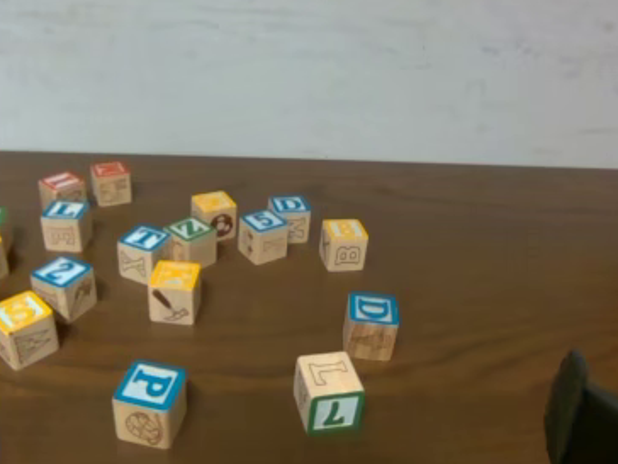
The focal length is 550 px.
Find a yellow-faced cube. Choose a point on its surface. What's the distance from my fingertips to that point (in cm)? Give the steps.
Where the fingertips would meet: pixel (266, 440), depth ≈ 9.5 cm
Yellow-faced cube: pixel (22, 316), depth ≈ 32.1 cm
Ahead = object depth - fingertip depth = 32.1 - 9.5 = 22.6 cm
Right of the fingertips ≈ -14.3 cm
Down from the fingertips ≈ 1.2 cm
Straight-line distance = sqrt(ahead^2 + right^2 + down^2) = sqrt(22.6^2 + (-14.3)^2 + 1.2^2) = 26.8 cm
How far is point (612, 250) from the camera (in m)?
0.494
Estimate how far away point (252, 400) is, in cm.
31.8
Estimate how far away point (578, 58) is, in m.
0.601
